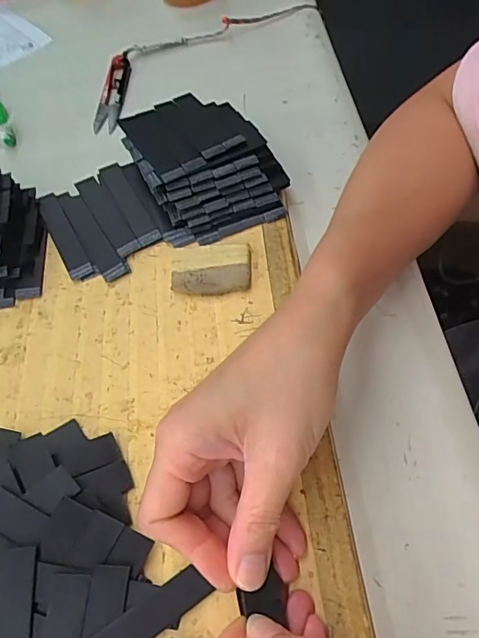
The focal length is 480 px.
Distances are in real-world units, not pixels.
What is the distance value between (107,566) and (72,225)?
0.821ft

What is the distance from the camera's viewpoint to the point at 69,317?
0.336 metres

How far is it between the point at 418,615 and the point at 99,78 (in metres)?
0.549

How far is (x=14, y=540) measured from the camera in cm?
23.3

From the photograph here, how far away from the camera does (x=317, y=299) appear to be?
0.228m

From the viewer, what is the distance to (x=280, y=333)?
0.717 feet

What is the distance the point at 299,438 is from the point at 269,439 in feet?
0.043

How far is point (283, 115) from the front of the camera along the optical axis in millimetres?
443

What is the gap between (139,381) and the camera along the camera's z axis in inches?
11.85

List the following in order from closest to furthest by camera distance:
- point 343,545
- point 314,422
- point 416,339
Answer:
1. point 314,422
2. point 343,545
3. point 416,339

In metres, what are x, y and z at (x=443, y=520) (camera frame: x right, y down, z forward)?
(0.107, 0.106, 0.244)

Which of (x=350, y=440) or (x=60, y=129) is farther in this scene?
(x=60, y=129)

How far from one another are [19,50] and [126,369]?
455 mm

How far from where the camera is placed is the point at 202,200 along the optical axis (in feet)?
1.160

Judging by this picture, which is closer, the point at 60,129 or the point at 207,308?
the point at 207,308

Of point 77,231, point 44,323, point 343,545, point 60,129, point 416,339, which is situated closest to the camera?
point 343,545

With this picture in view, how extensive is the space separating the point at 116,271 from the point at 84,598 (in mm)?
207

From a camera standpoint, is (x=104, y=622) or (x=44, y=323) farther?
(x=44, y=323)

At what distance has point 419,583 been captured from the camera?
0.759ft

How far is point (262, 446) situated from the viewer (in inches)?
8.03

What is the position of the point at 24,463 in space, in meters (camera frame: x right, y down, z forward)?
(-0.114, 0.077, 0.257)

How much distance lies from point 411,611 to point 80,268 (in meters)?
0.297

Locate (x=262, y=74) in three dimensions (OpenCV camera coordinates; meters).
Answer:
(0.022, -0.234, 0.478)
